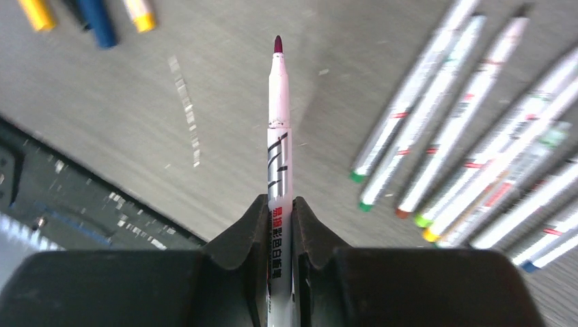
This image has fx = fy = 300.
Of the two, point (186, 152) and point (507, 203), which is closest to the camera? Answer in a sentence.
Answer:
Between point (507, 203) and point (186, 152), the nearer to the camera turns out to be point (507, 203).
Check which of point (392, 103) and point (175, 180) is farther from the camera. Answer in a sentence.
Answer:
Between point (175, 180) and point (392, 103), the one that lies farther from the camera is point (175, 180).
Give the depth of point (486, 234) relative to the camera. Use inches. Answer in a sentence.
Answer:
Point (486, 234) is at a depth of 7.6 in.
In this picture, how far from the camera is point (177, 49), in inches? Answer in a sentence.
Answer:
Looking through the camera, point (177, 49) is about 7.6 in away.
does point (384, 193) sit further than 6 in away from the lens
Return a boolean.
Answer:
true
